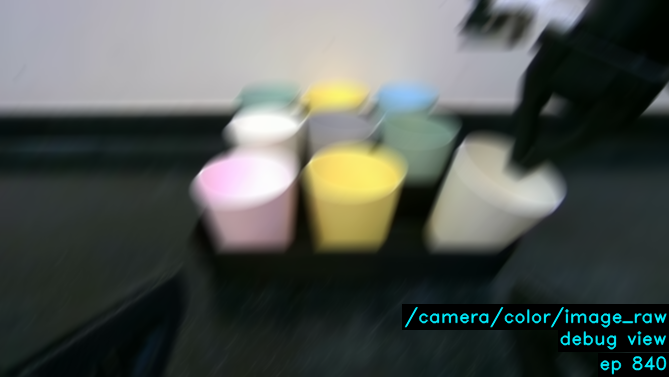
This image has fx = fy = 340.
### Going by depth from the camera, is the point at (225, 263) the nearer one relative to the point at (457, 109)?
yes

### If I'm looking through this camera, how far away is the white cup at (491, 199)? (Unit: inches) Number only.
8.6

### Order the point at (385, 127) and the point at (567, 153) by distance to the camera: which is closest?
point at (567, 153)

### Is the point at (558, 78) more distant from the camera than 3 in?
yes

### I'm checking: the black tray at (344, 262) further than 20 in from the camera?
no

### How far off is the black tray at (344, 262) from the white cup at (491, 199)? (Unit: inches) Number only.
4.5

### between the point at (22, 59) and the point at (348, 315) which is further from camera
point at (22, 59)

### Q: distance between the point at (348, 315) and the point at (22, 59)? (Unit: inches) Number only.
20.7

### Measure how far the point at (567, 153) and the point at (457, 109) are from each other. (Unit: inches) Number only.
10.1

